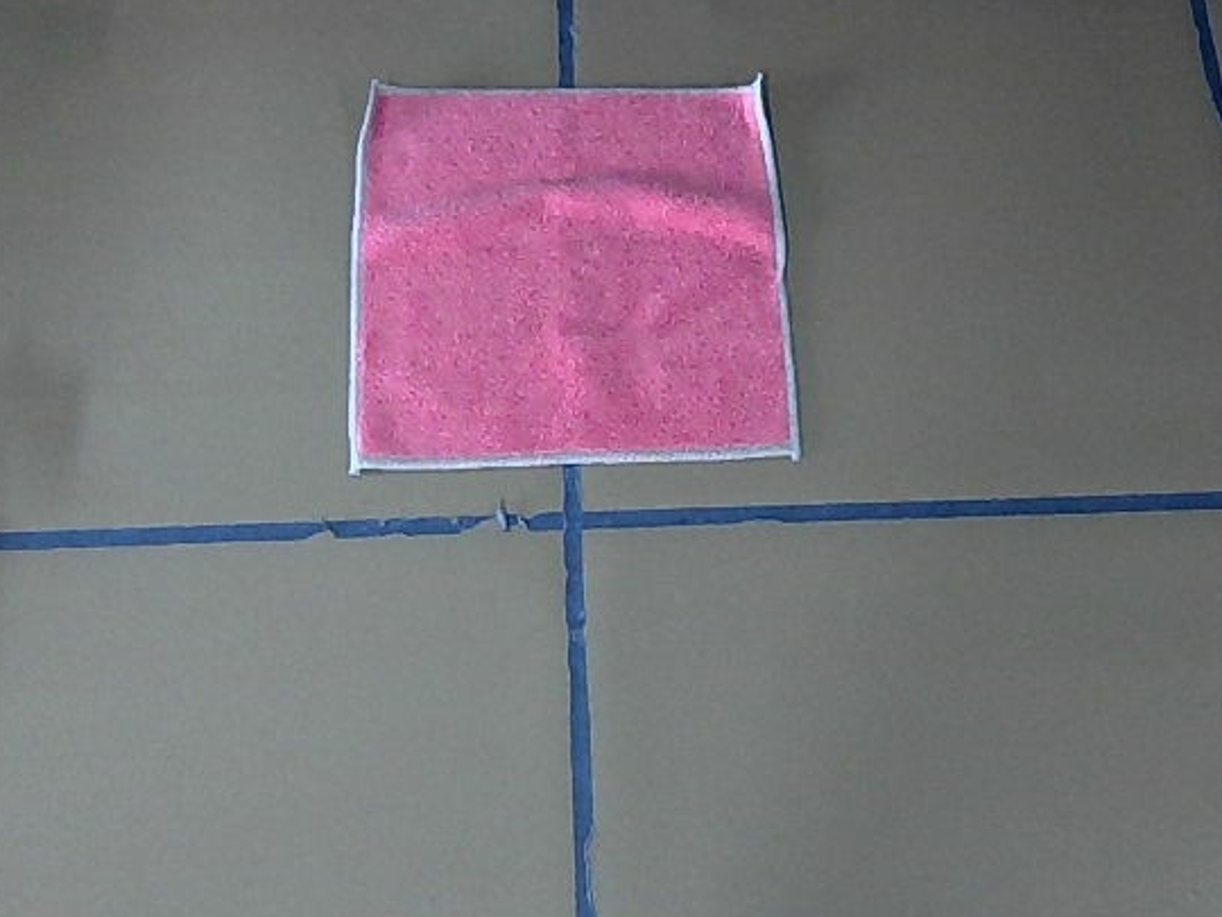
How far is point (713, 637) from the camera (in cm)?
81.3
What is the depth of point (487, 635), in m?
0.811
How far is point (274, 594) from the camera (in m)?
0.811
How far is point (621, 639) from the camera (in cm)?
80.9
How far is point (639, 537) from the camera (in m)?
0.831
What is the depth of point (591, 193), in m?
0.914
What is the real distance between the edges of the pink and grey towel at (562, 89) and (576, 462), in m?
0.231
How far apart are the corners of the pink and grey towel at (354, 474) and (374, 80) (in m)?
0.243
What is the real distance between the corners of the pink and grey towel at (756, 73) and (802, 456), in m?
0.243
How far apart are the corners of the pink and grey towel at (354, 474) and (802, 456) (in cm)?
24.3
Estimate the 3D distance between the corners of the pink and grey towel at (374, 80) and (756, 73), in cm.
22.9
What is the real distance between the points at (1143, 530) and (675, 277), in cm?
29.3
